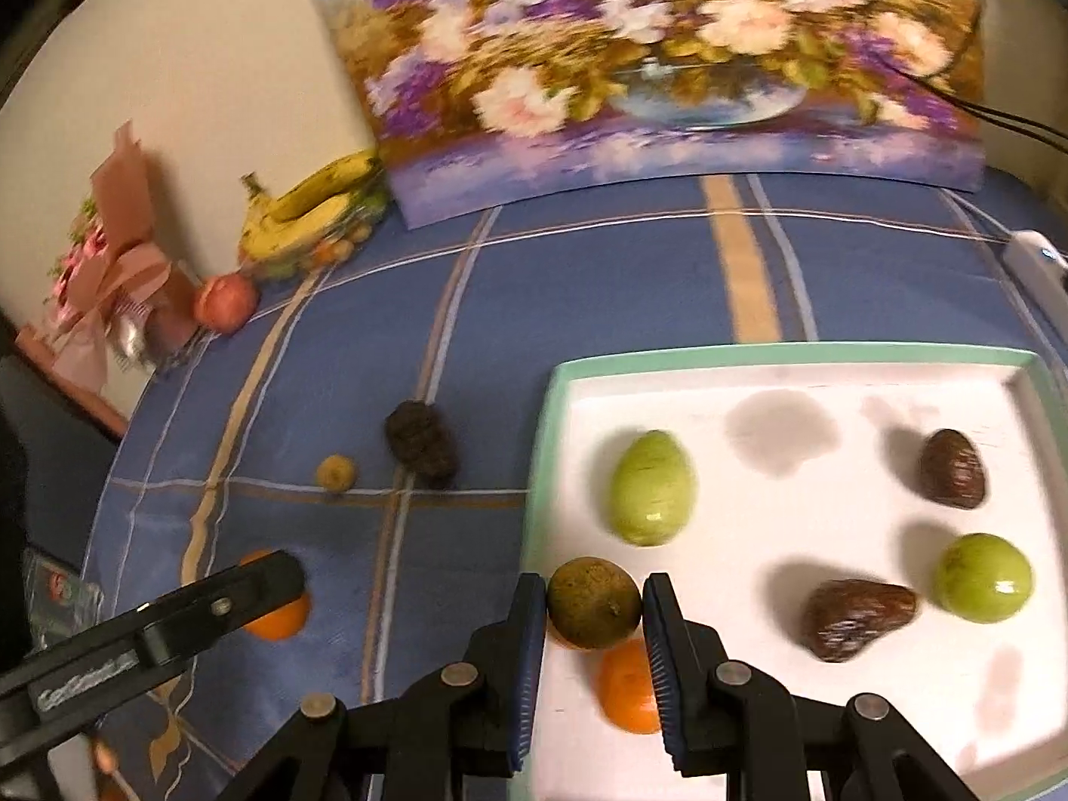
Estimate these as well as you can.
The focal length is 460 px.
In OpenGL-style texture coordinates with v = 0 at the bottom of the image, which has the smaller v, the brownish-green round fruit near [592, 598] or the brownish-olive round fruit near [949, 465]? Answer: the brownish-green round fruit
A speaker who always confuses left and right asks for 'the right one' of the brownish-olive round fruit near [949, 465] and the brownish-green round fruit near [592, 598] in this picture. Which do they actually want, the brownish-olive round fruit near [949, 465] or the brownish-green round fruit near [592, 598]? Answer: the brownish-green round fruit
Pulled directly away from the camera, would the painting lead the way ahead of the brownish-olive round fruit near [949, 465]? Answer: yes
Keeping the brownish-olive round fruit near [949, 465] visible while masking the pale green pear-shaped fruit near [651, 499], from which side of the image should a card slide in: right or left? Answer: left
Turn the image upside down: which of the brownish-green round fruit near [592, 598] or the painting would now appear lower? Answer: the painting
